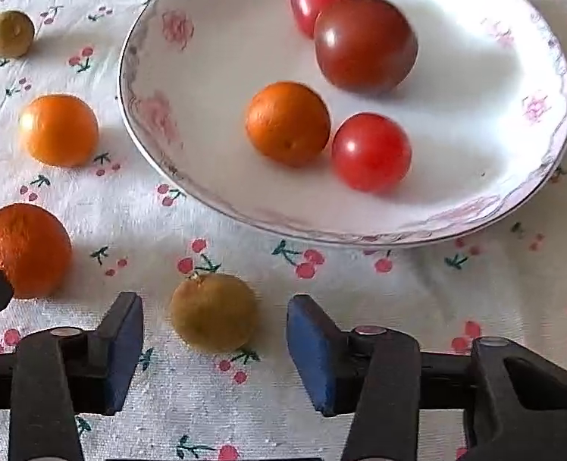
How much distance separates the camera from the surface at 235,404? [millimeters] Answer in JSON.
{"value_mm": 164}
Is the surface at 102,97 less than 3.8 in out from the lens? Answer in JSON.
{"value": false}
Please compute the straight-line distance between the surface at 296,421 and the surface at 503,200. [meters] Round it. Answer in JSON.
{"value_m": 0.09}
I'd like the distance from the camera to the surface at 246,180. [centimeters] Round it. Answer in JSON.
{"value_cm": 20}
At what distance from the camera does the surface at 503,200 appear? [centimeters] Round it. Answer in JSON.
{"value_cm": 16}
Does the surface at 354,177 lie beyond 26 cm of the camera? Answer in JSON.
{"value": false}
